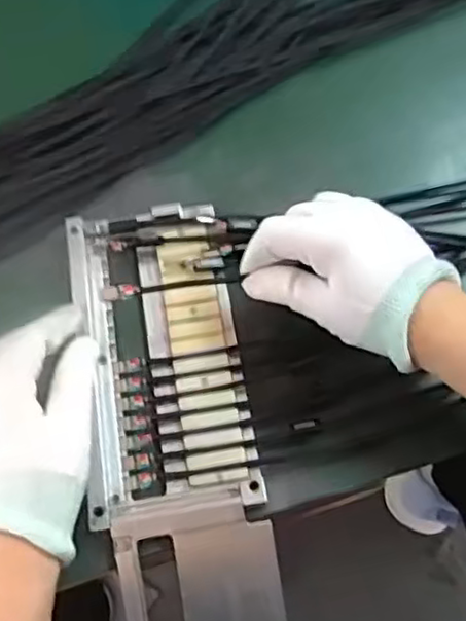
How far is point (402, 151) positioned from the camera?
0.52 metres

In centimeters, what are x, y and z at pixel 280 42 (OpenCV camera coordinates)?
(3.6, -20.3, 53.2)

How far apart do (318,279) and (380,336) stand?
0.05 metres

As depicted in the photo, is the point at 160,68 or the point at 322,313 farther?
the point at 160,68

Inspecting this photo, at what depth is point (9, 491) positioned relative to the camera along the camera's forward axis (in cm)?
32.7

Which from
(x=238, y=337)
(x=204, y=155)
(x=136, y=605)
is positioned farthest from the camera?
(x=204, y=155)

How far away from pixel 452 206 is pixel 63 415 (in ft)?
1.01

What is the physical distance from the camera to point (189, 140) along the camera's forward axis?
504mm

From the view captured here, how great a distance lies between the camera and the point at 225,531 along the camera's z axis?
1.267ft

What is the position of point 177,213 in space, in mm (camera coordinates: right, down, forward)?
(-38, -66, 472)

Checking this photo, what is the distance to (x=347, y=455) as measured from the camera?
1.354 ft

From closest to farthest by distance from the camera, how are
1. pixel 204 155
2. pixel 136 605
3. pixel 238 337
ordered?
pixel 136 605
pixel 238 337
pixel 204 155

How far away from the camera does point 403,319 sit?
0.36 meters

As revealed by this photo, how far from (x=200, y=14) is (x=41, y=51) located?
0.18 meters

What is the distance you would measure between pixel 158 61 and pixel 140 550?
13.60 inches

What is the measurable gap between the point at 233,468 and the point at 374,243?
15.1 centimetres

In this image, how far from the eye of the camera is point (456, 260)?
469 mm

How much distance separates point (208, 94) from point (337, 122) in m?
0.10

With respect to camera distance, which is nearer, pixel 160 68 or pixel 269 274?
pixel 269 274

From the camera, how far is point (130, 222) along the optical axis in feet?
1.54

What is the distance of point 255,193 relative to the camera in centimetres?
49.4

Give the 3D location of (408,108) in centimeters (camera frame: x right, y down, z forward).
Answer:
(13.3, -15.3, 53.1)

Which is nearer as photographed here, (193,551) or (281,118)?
(193,551)
